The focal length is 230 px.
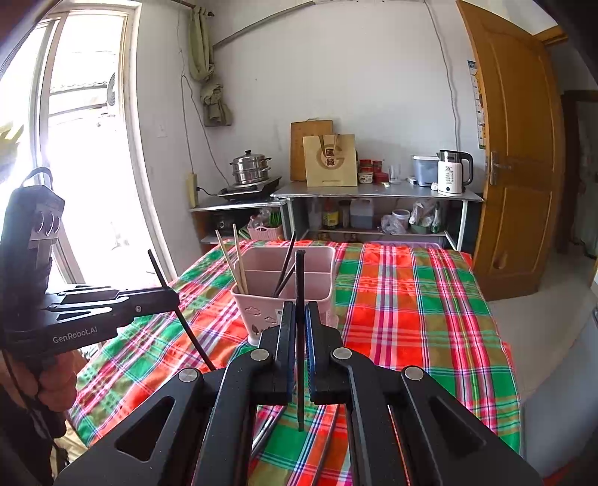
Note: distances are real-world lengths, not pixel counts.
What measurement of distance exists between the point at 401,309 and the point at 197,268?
54.1 cm

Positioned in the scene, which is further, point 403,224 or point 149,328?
point 403,224

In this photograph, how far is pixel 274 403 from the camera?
63mm

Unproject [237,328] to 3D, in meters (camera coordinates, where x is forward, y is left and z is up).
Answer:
(0.398, 0.111, -0.142)

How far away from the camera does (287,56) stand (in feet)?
4.06

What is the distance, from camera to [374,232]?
147.6 cm

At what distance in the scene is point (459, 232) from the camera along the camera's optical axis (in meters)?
1.04

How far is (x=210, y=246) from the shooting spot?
167.6 cm

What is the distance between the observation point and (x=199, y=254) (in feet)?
5.33

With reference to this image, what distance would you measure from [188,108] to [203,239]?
39.26 inches

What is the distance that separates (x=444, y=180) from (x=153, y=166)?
5.469ft

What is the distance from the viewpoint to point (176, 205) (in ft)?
4.49

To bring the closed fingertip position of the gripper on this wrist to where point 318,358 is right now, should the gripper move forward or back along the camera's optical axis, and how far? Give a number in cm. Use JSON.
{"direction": "back", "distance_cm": 5.3}

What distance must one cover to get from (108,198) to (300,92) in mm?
3142

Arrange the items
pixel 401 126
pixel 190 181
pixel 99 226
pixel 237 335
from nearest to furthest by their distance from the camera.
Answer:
pixel 237 335 → pixel 401 126 → pixel 190 181 → pixel 99 226

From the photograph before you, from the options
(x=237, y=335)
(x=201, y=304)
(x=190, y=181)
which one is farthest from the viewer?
(x=190, y=181)

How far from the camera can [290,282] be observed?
1.107 feet

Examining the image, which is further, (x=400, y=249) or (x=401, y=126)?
(x=401, y=126)

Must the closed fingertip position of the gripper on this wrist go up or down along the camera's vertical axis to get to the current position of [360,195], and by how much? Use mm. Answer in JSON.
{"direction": "up", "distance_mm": 324}

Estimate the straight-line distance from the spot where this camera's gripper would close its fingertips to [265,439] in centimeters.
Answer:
21.6

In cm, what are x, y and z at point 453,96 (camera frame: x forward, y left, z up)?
(101.6, -105.7, 104.6)

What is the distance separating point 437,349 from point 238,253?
1.150 ft

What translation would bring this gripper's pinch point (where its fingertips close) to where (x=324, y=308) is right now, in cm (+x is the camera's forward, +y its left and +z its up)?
(16.5, -3.4, -3.9)

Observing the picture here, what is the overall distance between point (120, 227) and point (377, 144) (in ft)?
12.18

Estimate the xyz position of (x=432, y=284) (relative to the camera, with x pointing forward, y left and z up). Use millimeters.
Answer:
(438, -295, -72)

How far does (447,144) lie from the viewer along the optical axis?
1194mm

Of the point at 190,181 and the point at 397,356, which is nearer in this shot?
the point at 397,356
